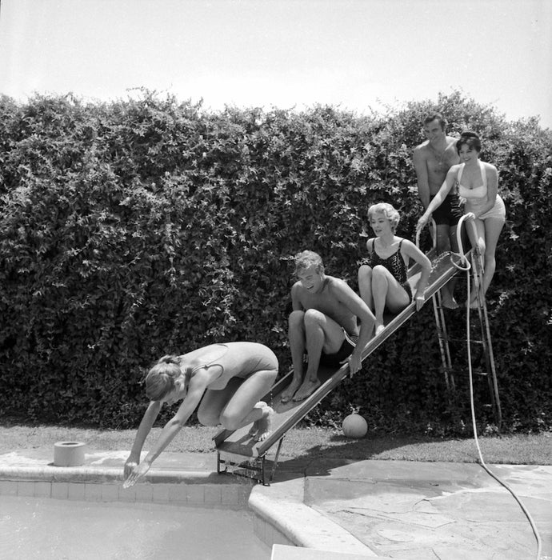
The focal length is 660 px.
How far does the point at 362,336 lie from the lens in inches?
225

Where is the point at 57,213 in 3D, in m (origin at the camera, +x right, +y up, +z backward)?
(-2.73, 0.83, -8.29)

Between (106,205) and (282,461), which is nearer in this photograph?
(282,461)

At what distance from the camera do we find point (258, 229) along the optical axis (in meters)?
8.08

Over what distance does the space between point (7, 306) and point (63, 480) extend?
3602 millimetres

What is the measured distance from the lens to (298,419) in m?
5.51

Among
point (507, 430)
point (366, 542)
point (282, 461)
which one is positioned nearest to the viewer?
point (366, 542)

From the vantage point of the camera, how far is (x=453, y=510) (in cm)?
467

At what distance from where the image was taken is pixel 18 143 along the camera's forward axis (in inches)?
335

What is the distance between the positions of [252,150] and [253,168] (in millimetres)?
270

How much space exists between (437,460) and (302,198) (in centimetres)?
340

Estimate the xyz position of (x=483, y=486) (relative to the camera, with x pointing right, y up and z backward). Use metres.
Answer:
(1.68, -1.66, -5.37)

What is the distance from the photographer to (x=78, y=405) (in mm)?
8352

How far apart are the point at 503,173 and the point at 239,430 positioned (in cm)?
445

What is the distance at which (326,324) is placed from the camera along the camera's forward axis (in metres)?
5.89

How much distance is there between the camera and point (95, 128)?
847 centimetres

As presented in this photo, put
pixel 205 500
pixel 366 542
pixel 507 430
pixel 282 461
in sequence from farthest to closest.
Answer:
pixel 507 430 → pixel 282 461 → pixel 205 500 → pixel 366 542

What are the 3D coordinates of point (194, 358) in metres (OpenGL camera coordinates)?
(-0.61, -0.58, -4.93)

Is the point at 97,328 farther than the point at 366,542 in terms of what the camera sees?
Yes

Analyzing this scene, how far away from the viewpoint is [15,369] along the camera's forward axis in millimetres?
8484

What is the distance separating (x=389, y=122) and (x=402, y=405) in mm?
3428

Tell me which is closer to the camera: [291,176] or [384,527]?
[384,527]

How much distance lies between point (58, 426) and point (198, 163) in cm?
365
